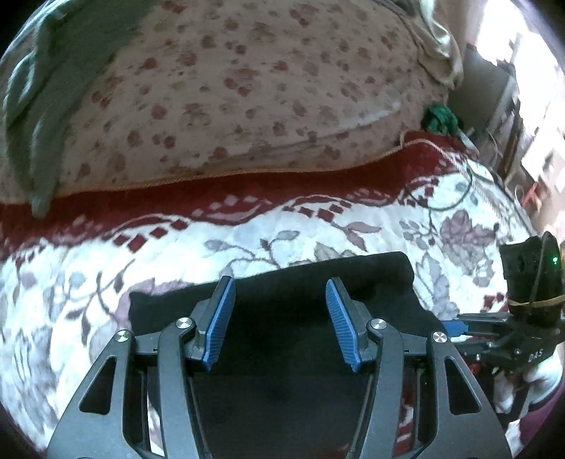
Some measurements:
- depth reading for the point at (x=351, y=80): 40.9 centimetres
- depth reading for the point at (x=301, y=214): 32.0 centimetres
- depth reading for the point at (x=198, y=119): 31.5 centimetres
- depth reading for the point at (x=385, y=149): 47.8 centimetres
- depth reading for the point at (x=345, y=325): 8.4 centimetres
